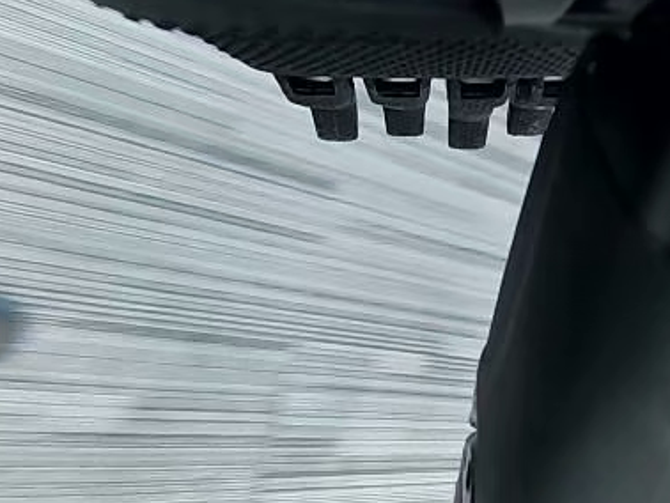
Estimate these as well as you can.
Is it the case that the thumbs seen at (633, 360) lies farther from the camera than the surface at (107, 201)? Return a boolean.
False
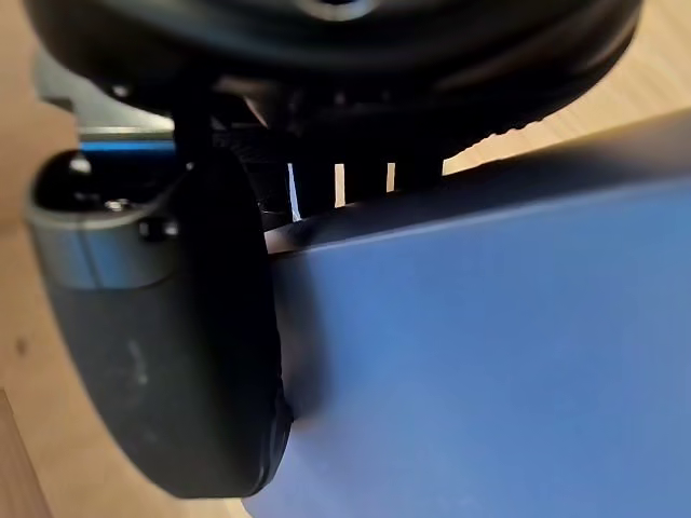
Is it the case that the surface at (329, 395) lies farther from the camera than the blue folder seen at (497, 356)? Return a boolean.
True
